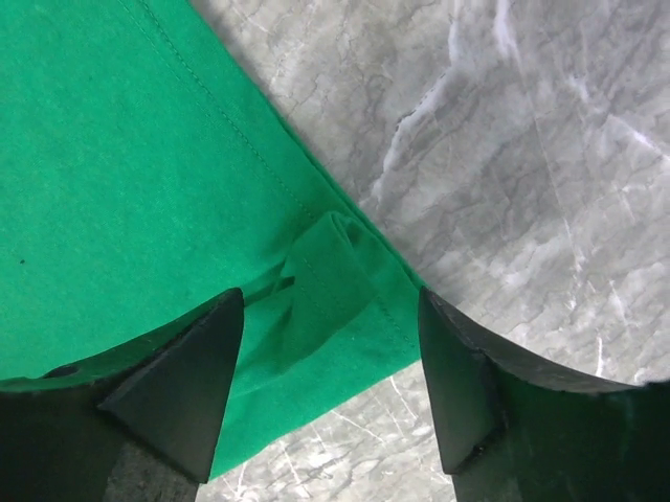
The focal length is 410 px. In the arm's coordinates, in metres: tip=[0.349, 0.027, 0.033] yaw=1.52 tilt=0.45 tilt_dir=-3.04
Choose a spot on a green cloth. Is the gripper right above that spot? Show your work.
Green cloth: at (159, 190)
Going straight down, the gripper lands at: (333, 277)
Error right in the picture ≈ -0.068 m
Error up in the picture ≈ 0.035 m
Picture right, in the arm's axes = (cos(yaw), sin(yaw)) = (cos(1.52), sin(1.52)) = (0.051, 0.999)
Picture up, in the arm's axes = (-sin(yaw), cos(yaw)) = (-0.999, 0.051)
Move = error right × picture right + error up × picture up = -0.068 × (0.051, 0.999) + 0.035 × (-0.999, 0.051) = (-0.038, -0.066) m
Target = tip + move = (0.349, 0.027) + (-0.038, -0.066) = (0.311, -0.039) m
Length of the move = √((-0.038)² + (-0.066)²) = 0.076 m
Lined up (within 0.02 m)? 0.076 ≥ 0.02, so no
